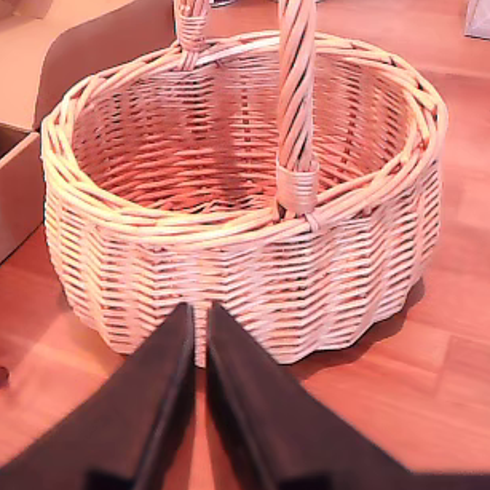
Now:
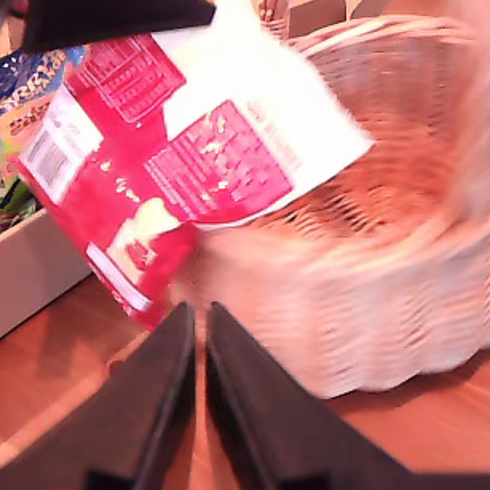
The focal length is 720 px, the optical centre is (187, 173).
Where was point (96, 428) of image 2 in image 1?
on the gripper
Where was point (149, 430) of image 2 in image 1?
on the gripper
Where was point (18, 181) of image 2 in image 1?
out of view
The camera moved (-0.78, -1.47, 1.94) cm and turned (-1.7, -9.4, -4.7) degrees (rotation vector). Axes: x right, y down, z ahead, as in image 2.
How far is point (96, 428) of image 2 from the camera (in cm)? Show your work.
Match in image 1: it moves with the camera, so can't triangulate
Estimated depth ~ 8.6 cm
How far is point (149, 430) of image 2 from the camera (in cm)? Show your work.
Match in image 1: it moves with the camera, so can't triangulate
Estimated depth ~ 8.5 cm
